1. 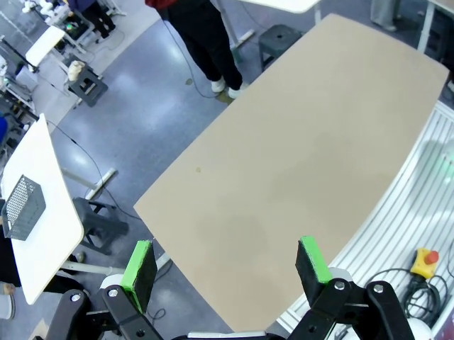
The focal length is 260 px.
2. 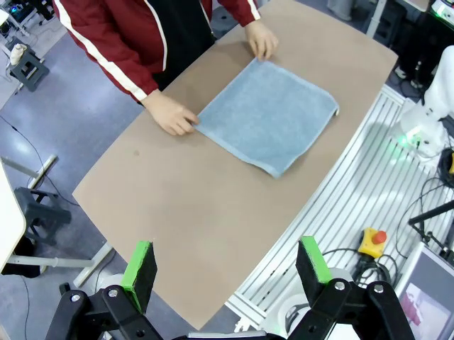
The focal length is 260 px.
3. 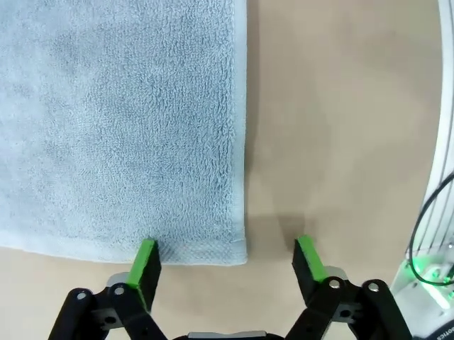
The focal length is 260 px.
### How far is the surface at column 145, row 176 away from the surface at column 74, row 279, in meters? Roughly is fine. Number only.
0.1

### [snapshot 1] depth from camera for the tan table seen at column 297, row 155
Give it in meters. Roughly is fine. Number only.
0.8

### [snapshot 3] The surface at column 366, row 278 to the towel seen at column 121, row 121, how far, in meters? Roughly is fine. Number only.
0.2

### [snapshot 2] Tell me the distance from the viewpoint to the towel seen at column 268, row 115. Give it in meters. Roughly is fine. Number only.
0.8

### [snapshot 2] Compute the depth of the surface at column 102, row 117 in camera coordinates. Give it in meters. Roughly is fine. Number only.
2.0

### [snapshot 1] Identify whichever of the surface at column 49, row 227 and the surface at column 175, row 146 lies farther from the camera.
surface at column 175, row 146

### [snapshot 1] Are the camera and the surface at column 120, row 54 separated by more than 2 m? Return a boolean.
true

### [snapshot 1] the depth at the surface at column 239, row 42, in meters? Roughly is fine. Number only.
2.3

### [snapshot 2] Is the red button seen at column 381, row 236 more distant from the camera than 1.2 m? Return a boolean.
false

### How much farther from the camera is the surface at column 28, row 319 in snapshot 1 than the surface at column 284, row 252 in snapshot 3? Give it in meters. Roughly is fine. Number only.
1.8

